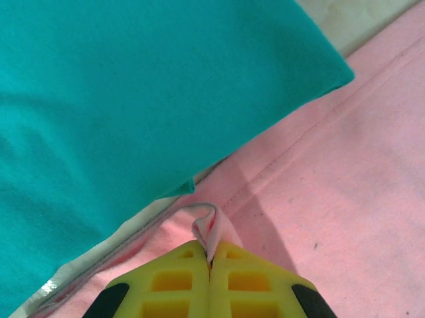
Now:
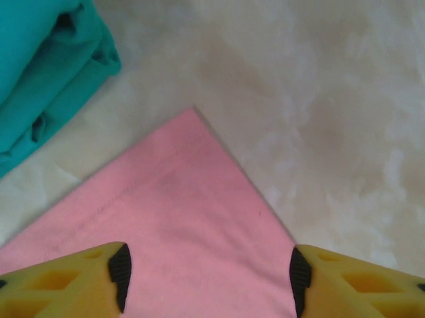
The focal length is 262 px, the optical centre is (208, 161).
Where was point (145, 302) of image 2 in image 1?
out of view
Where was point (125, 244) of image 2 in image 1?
on the gripper
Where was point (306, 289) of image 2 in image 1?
on the gripper
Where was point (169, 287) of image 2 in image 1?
out of view
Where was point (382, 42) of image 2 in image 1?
out of view
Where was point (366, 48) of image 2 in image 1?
out of view
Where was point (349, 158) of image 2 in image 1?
out of view
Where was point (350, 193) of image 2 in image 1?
out of view
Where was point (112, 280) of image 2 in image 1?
on the gripper
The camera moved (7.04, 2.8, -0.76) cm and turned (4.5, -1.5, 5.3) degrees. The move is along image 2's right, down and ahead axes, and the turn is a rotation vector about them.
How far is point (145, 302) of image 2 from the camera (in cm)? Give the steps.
Match in image 1: out of view, so can't triangulate
Depth by eye ≈ 14.1 cm
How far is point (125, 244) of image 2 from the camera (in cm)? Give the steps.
Match in image 1: it moves with the camera, so can't triangulate
Depth by eye ≈ 9.0 cm
